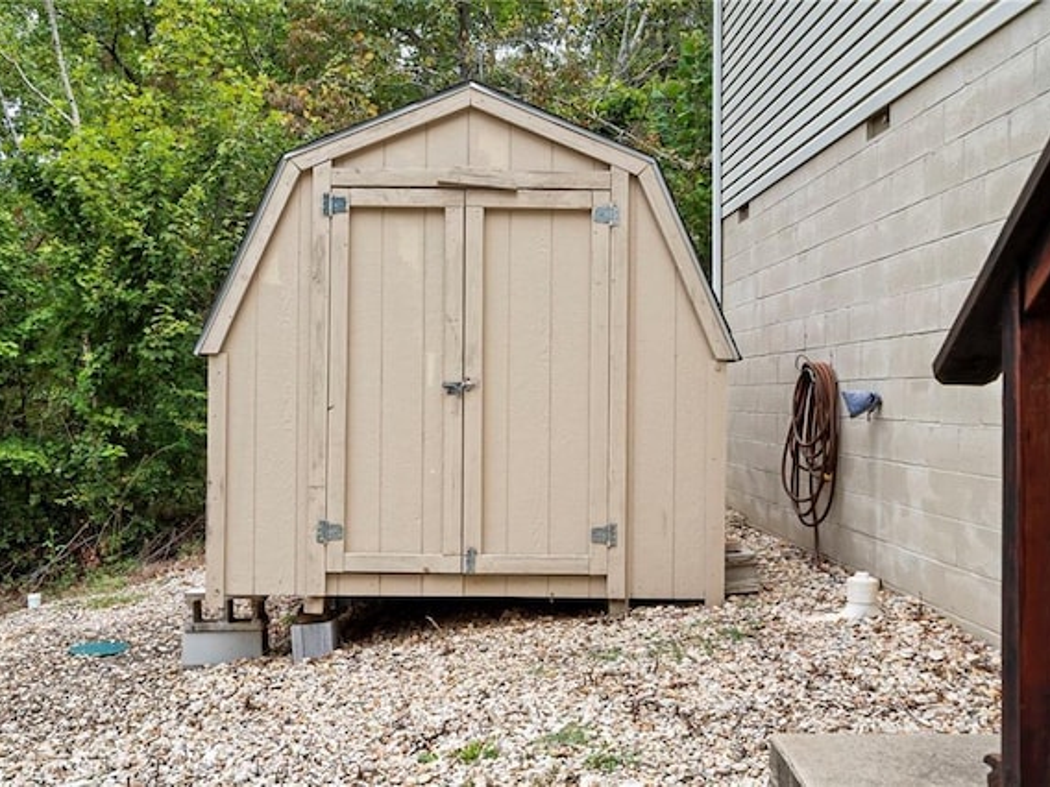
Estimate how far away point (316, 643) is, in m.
4.426
